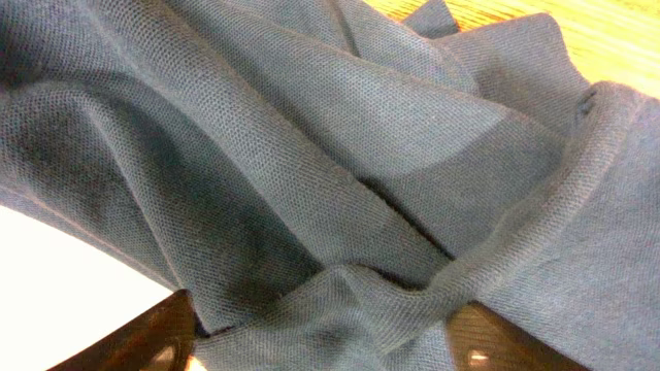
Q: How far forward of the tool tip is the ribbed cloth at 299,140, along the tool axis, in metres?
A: 0.031 metres in the pointing direction.
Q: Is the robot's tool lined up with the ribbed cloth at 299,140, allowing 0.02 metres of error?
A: no
